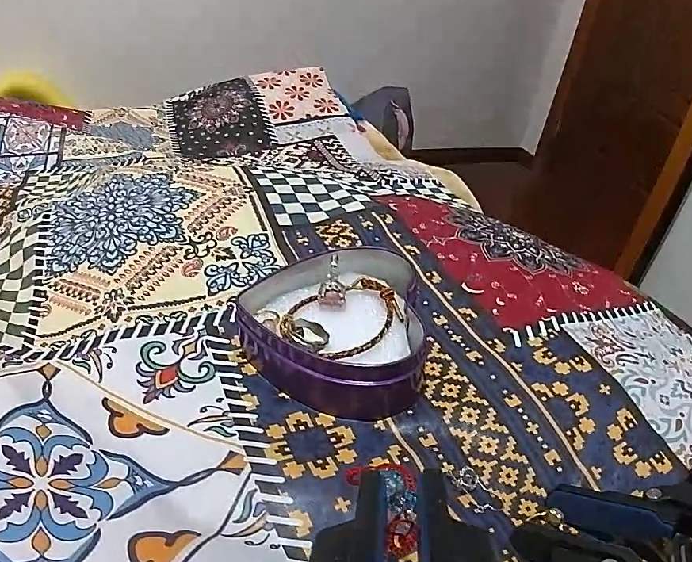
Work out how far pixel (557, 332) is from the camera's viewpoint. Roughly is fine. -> approx. 27 centimeters
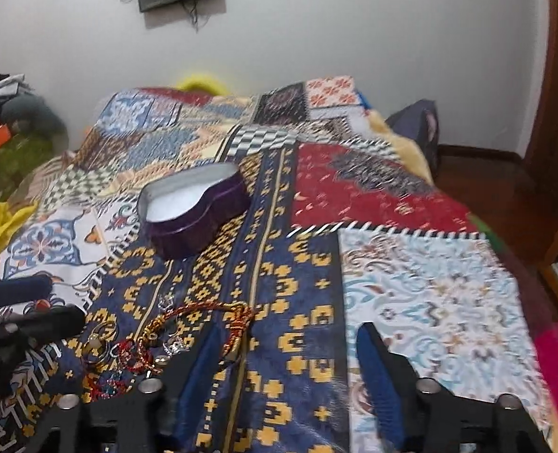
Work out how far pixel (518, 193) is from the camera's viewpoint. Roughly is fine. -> approx. 132 centimeters
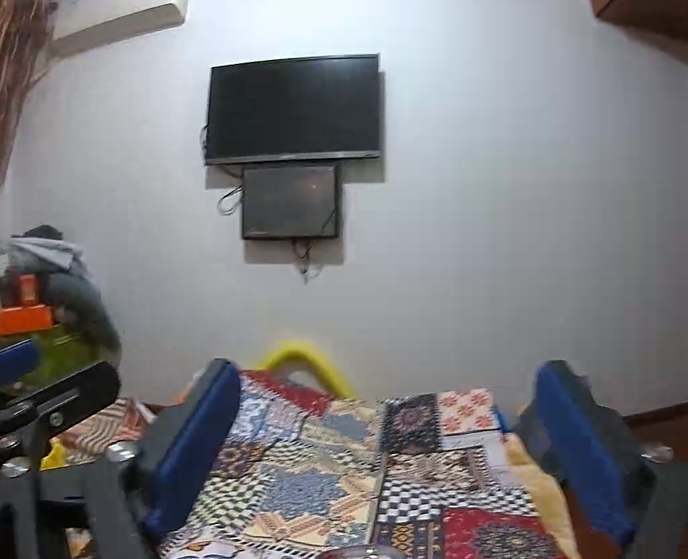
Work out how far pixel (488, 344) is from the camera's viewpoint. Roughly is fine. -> approx. 164 centimeters
